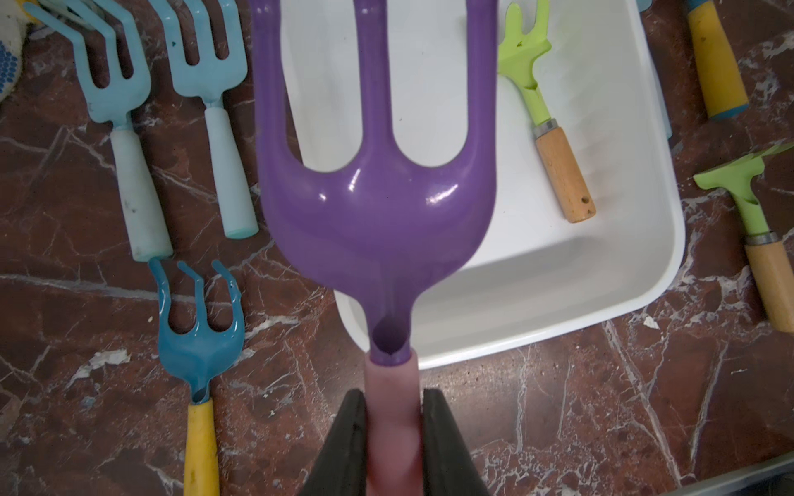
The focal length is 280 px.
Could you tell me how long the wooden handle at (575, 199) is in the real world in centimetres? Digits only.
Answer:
7.8
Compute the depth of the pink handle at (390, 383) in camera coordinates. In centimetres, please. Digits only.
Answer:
7.9
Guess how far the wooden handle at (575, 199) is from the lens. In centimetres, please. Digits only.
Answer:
24.2
